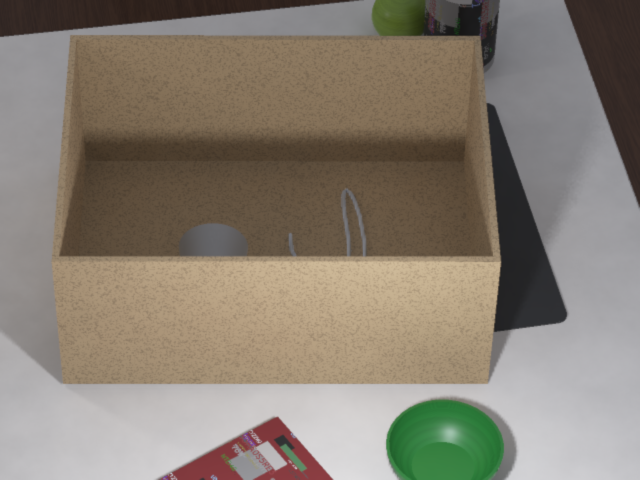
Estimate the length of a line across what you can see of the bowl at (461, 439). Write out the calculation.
Physical span ≈ 10.5 cm
Opposite edges: (386, 439), (502, 439)
Span in the image = 502 - 386 = 116 px
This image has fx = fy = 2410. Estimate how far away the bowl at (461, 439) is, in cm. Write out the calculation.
Depth = focal length × physical span / span in the image = 2410 × 10.5 / 116 = 218.1 cm
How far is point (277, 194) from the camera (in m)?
2.434
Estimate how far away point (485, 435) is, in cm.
220.8
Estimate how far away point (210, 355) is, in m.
2.236
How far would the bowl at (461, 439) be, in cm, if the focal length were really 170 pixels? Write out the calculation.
Depth = focal length × physical span / span in the image = 170 × 10.5 / 116 = 15.4 cm
